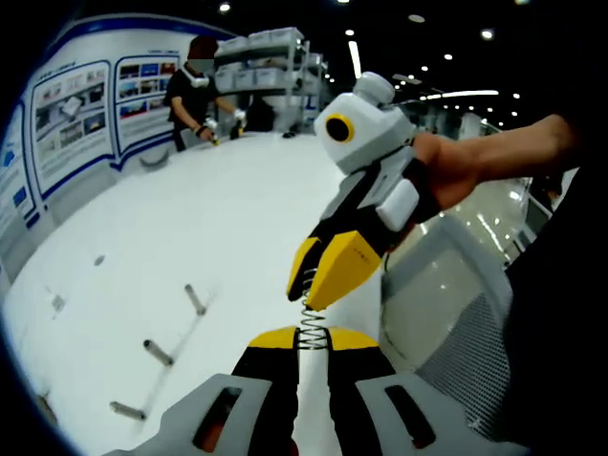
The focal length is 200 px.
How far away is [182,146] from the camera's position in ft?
3.780

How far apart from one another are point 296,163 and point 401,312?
0.717m

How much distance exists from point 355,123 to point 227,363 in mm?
287

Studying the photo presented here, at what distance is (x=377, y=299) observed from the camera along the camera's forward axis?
0.290m

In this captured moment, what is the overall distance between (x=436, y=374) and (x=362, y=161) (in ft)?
0.841

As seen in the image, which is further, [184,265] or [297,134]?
[297,134]

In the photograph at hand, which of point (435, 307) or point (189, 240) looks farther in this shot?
point (189, 240)

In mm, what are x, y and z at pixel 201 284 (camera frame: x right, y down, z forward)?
(-169, 91, 293)

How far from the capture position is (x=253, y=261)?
34.8cm

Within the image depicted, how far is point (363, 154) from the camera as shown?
15.8 centimetres

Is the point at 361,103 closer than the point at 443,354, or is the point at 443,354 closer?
the point at 361,103

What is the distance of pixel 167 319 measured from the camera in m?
0.228

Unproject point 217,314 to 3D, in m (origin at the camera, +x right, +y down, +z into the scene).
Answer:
(-0.124, 0.122, 0.253)

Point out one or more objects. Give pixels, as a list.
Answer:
- spring (313, 334)

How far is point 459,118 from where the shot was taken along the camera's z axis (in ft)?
14.214

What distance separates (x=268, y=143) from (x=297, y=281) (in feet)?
4.028

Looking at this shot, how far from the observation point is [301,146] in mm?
1139

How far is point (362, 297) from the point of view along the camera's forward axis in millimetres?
293
